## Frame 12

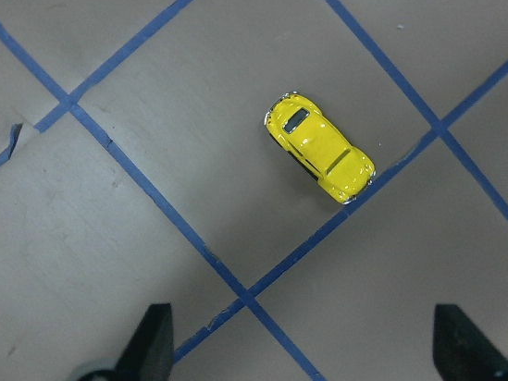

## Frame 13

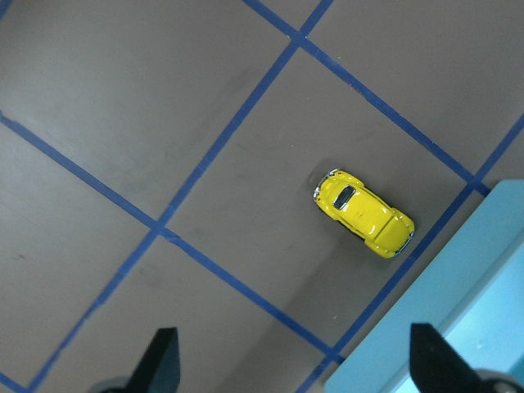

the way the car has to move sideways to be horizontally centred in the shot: left.
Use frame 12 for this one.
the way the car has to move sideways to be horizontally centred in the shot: left.
